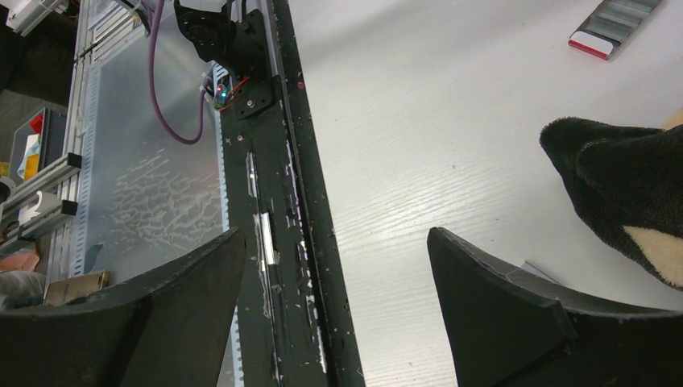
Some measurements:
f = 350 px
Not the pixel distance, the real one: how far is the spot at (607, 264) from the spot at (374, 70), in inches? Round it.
About 13in

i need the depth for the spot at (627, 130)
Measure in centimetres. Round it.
About 22cm

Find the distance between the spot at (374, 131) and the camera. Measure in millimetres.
About 423mm

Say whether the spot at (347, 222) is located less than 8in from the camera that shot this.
No

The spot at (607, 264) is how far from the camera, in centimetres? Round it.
About 29cm

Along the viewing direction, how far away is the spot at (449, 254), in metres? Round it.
About 0.12m

